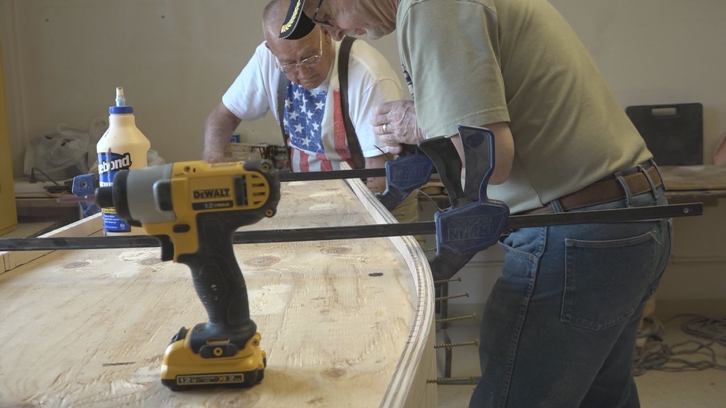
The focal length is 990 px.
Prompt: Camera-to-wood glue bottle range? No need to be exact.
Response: 1.9 metres.

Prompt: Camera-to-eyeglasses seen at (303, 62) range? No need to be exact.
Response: 2.6 metres.

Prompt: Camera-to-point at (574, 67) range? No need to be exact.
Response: 1.8 metres.

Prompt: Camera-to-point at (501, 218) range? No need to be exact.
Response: 1.7 metres.

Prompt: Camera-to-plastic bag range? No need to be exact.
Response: 3.6 metres.

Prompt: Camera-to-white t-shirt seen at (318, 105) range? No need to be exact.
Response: 2.7 metres.

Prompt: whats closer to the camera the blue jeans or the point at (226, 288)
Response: The point at (226, 288).

